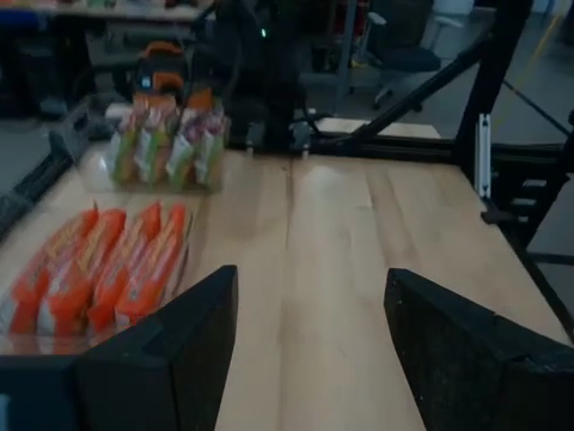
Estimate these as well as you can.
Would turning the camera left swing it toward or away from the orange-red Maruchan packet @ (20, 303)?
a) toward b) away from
a
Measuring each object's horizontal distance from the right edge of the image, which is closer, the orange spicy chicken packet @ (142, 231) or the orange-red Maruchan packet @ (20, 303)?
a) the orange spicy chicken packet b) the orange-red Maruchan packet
a
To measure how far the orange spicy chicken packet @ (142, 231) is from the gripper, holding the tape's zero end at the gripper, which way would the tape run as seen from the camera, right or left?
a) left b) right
a
